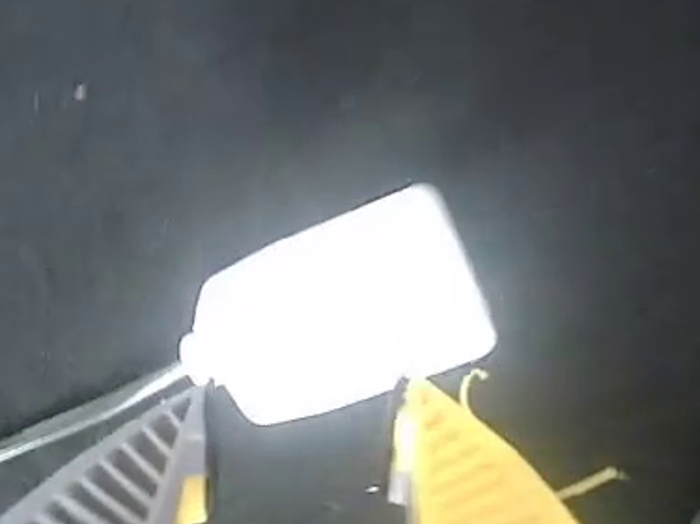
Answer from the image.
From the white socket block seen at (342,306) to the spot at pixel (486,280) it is 3.7 cm.
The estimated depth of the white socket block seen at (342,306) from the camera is 14.6 cm.
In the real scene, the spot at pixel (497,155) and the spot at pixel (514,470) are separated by 6.9 cm, point to point.
